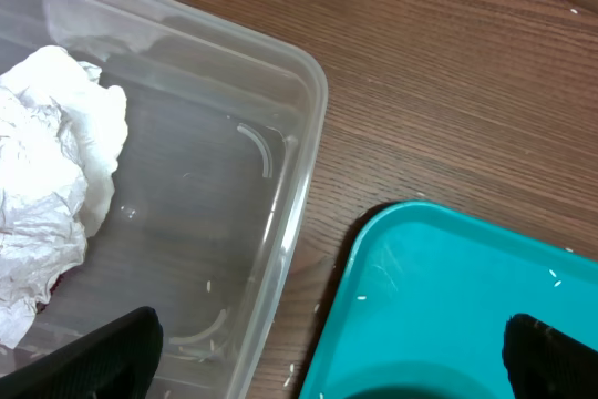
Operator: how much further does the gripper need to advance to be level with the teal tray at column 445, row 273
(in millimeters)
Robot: approx. 141 mm
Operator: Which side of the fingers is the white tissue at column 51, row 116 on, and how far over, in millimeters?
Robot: left: 146 mm
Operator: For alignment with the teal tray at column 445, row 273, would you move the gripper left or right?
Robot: right
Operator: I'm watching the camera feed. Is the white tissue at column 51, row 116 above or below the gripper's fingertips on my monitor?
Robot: above
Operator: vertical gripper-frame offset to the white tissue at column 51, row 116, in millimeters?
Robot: up: 30 mm
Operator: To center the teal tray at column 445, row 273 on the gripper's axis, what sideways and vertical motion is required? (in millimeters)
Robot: right: 81 mm and down: 90 mm
